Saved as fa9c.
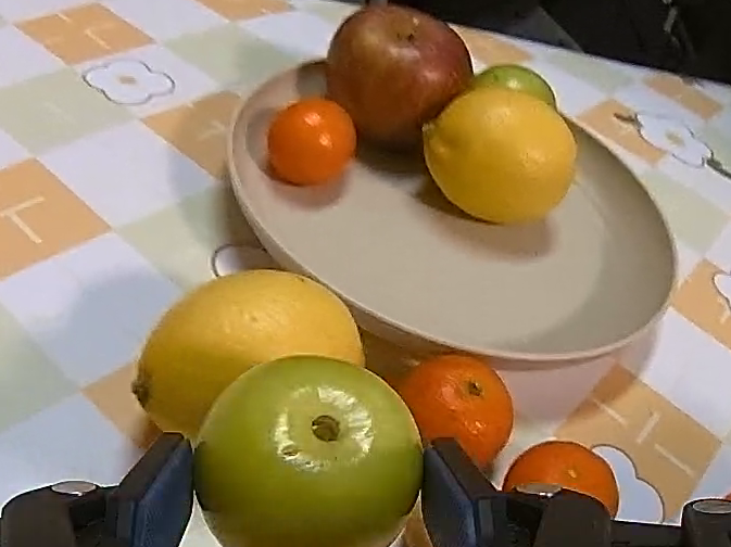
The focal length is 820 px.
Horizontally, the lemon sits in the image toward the right.
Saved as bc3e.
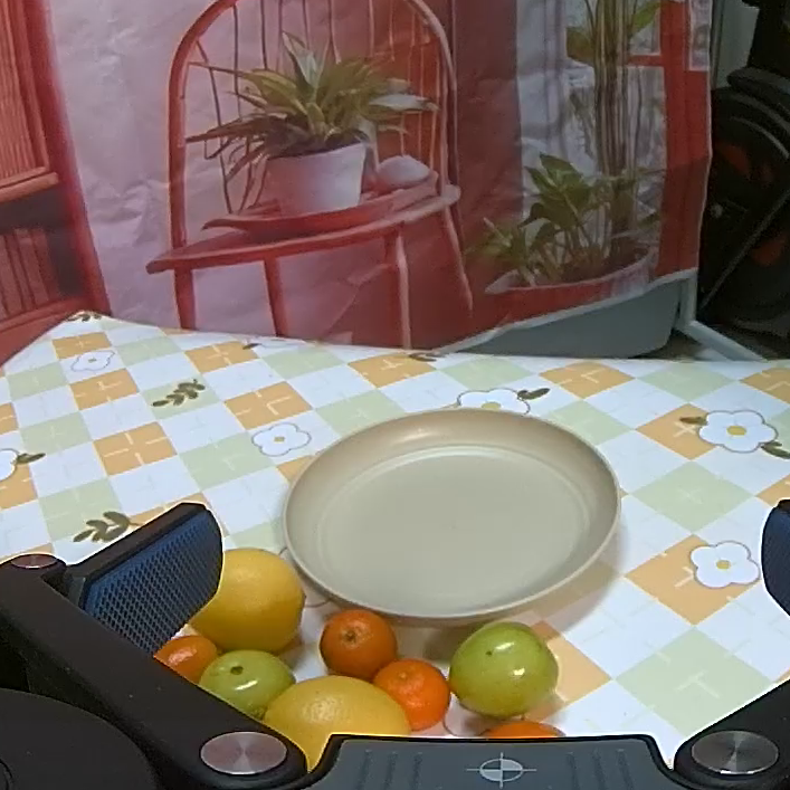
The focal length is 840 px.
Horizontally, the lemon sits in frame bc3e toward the left.
